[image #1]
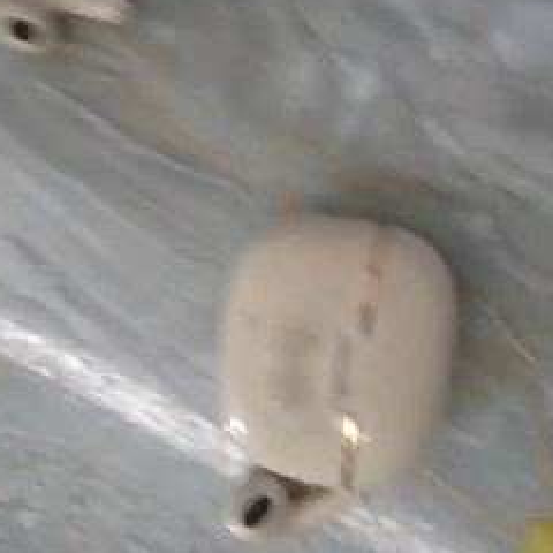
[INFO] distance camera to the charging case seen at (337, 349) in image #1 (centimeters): 16.8
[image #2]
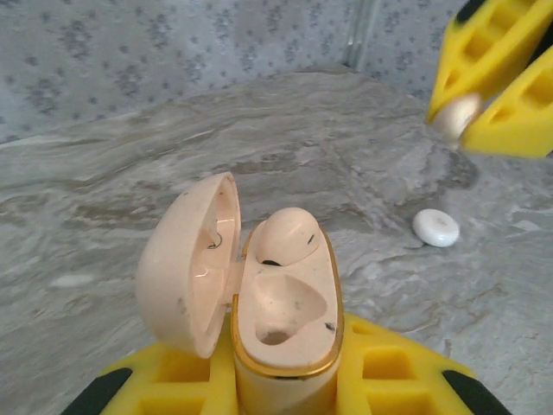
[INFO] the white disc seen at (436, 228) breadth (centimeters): 5.1
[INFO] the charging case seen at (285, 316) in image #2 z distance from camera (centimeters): 7.0
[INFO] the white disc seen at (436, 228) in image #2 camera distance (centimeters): 36.5
